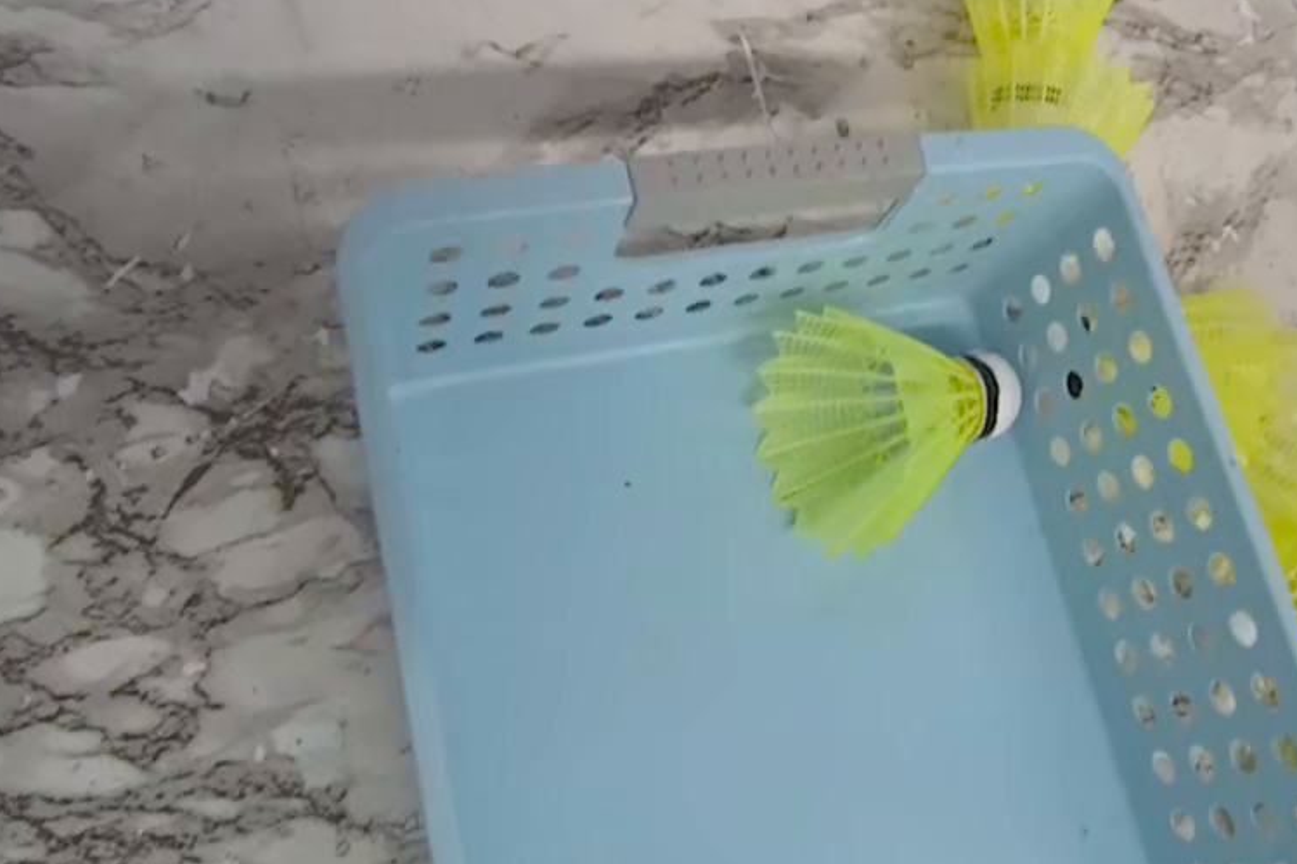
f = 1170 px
With the gripper opened to 100 mm, will the neon yellow shuttlecock seen at [878, 409] fit between the fingers? Yes.
Compute the depth of the light blue storage box seen at [833, 819] in camera coordinates. 313 mm.
So how far away from us is the neon yellow shuttlecock seen at [878, 409] in this picture? 318 mm.
